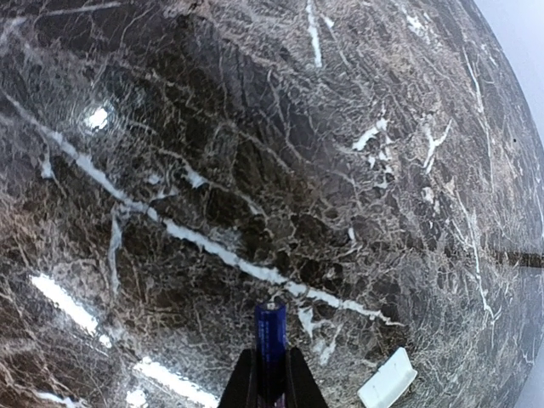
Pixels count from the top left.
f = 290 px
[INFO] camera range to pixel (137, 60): 4.8 in
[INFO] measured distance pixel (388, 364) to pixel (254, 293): 4.9 in
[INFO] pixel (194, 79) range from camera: 5.3 in
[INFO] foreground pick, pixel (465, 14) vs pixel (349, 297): Pixel (349, 297)
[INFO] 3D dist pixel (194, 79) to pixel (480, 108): 11.7 in
